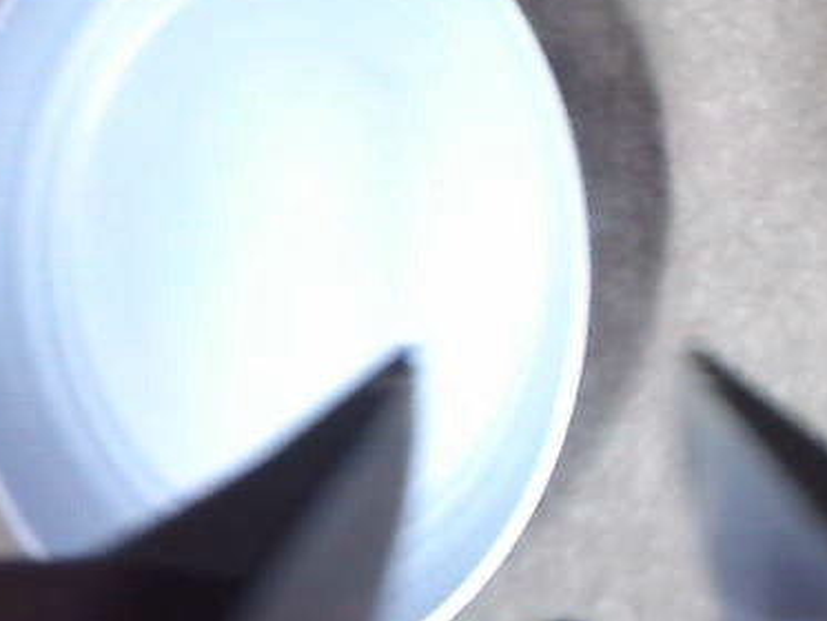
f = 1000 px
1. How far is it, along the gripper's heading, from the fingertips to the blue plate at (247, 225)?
roughly 0.141 meters
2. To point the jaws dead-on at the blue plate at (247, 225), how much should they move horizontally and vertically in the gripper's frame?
left 0.082 meters, down 0.037 meters
